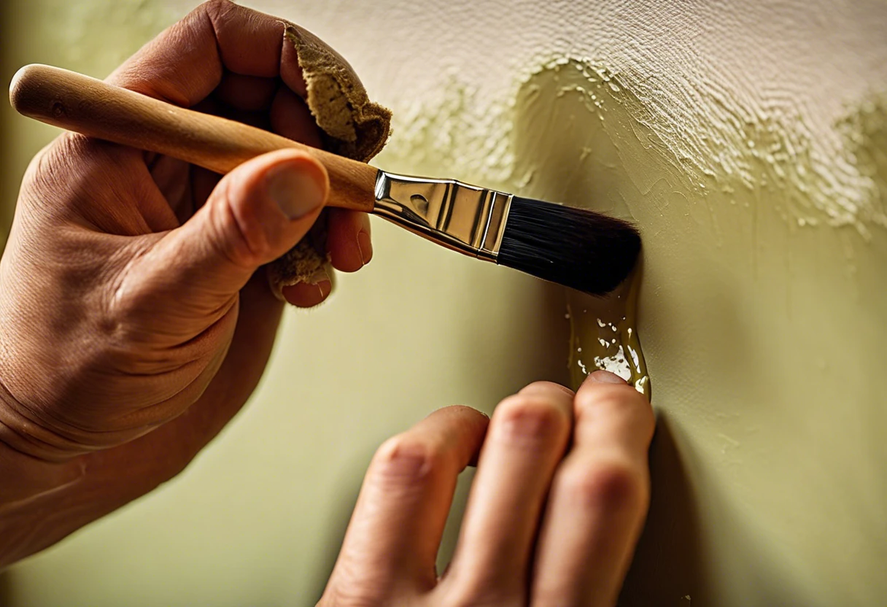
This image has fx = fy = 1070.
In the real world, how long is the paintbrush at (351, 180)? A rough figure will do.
Roughly 209 mm
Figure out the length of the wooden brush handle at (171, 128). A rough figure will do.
Roughly 115 mm
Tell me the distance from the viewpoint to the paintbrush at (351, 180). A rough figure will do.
Roughly 342 mm
